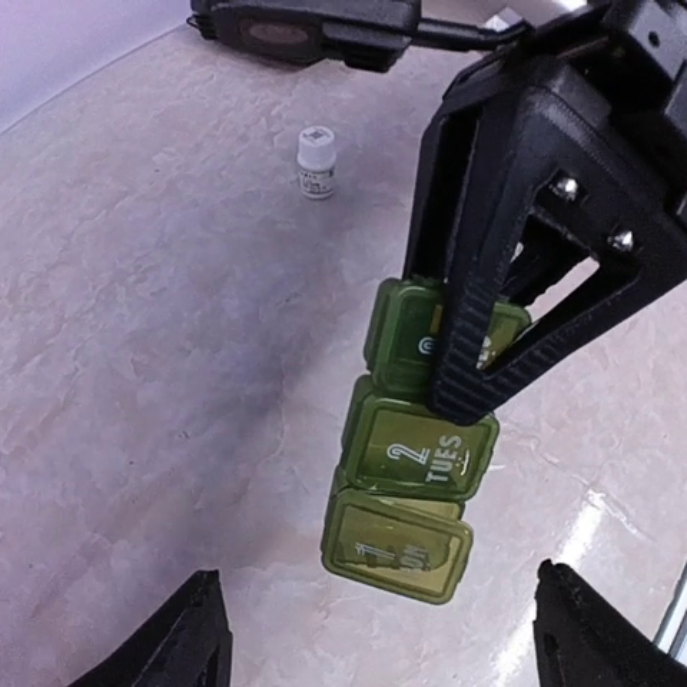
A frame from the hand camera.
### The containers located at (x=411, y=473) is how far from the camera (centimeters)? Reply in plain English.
The distance from the camera to the containers located at (x=411, y=473) is 13.4 centimeters.

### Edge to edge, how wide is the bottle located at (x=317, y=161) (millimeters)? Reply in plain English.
The bottle located at (x=317, y=161) measures 28 millimeters across.

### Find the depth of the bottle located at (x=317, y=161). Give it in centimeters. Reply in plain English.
The camera is separated from the bottle located at (x=317, y=161) by 34.4 centimeters.

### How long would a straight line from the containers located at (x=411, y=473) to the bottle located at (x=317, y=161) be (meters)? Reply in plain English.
The distance of the containers located at (x=411, y=473) from the bottle located at (x=317, y=161) is about 0.272 meters.

